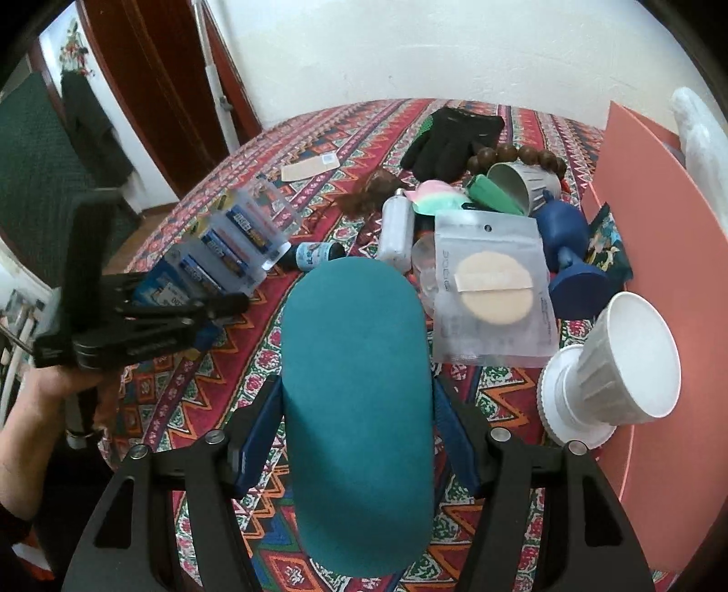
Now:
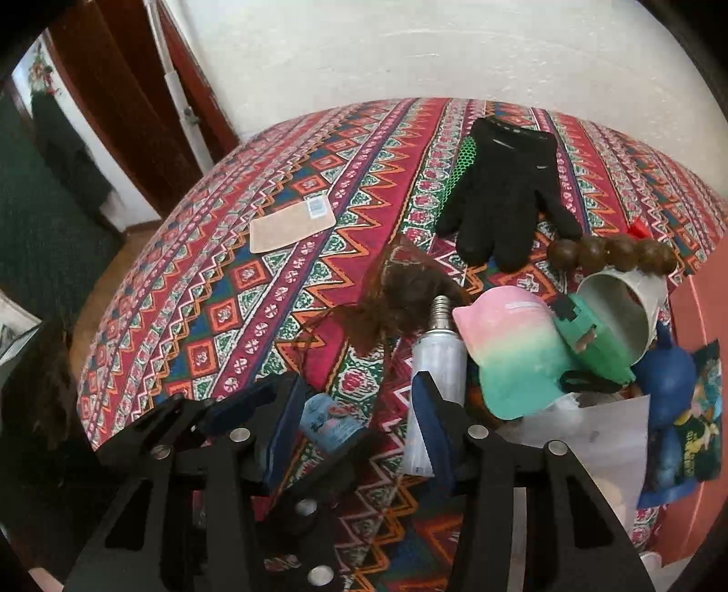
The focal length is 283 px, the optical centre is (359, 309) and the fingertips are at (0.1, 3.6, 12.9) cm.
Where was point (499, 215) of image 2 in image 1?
[439, 154]
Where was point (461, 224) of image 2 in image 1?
[416, 159]
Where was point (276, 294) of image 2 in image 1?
[298, 200]
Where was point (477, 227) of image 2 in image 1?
[425, 159]
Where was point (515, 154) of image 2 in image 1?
[458, 123]
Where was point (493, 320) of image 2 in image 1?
[426, 190]
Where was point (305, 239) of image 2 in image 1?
[319, 174]
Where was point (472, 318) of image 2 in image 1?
[413, 191]
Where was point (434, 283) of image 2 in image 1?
[396, 184]
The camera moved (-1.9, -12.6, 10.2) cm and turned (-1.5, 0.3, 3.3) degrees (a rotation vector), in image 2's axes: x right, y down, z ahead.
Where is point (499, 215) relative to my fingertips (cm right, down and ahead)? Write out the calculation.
Same point in image 1: (439, 154)
Lens distortion: too large to triangulate
Estimated depth ≈ 17.7 cm
Right of the camera ≈ 10.1 cm
Down from the camera ≈ -6.8 cm
From the fingertips = (right, down, depth) - fingertips = (10.1, -6.8, 17.7) - (0.1, 3.6, 12.9) = (10.0, -10.4, 4.8) cm
Between the fingers? no
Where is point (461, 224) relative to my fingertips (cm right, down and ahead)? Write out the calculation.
Same point in image 1: (416, 159)
Lens distortion: too large to triangulate
Estimated depth ≈ 19.1 cm
Right of the camera ≈ 7.5 cm
Down from the camera ≈ -6.3 cm
From the fingertips = (right, down, depth) - fingertips = (7.5, -6.3, 19.1) - (0.1, 3.6, 12.9) = (7.4, -9.9, 6.2) cm
Between the fingers? no
